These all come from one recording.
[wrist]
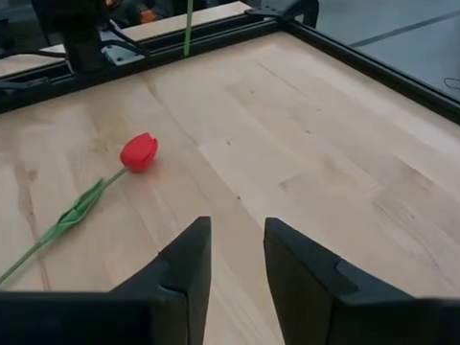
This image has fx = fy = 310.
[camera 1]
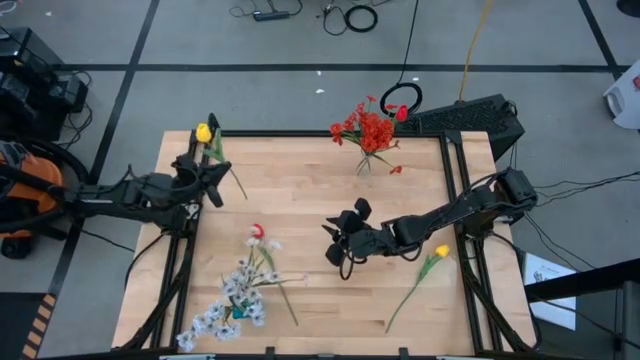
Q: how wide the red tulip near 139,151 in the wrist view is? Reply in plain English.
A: In reality, the red tulip near 139,151 in the wrist view is 45 mm wide.
